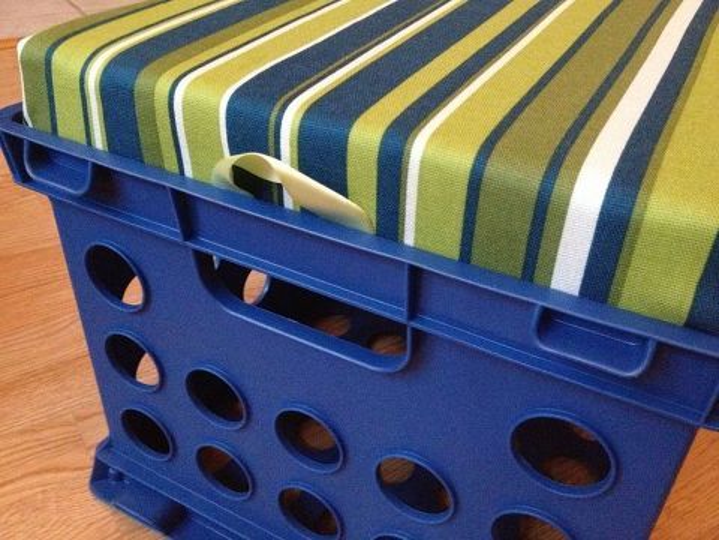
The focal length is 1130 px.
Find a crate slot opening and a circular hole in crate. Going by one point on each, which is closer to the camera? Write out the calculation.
Crate slot opening: at (303, 306), depth ~ 48.4 cm
Circular hole in crate: at (562, 453), depth ~ 43.3 cm
Comparison: 43.3 < 48.4
Closer to the camera: circular hole in crate
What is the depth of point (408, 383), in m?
0.323
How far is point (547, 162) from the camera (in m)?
0.288
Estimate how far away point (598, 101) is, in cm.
30.9
